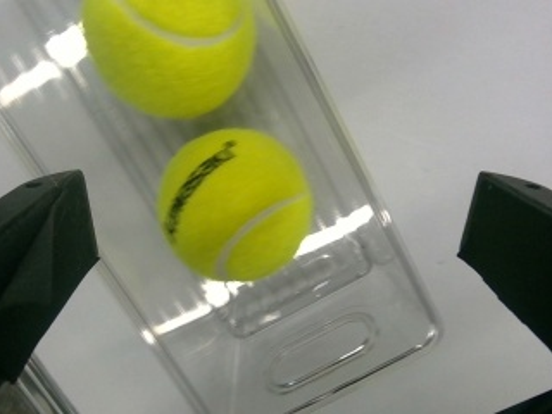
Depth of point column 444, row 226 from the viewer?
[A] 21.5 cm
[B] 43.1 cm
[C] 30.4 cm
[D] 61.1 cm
[A]
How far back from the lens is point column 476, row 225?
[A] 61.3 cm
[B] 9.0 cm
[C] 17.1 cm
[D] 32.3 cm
[B]
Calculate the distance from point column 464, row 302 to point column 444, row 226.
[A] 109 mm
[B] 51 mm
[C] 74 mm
[B]
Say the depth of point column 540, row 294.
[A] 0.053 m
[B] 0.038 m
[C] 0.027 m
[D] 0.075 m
[D]
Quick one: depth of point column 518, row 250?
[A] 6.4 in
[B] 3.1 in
[B]
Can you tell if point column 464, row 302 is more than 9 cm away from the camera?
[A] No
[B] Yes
[B]
